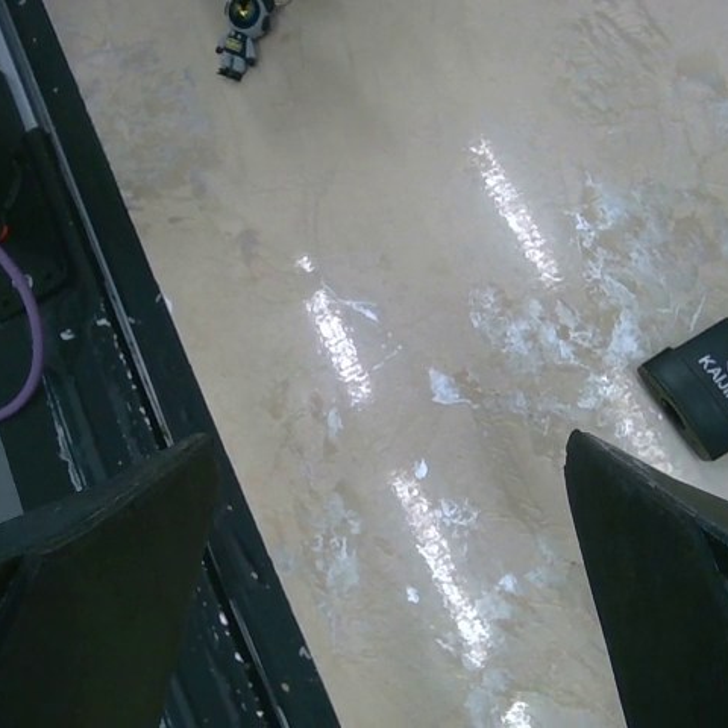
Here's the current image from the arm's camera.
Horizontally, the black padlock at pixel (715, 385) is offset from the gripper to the right.
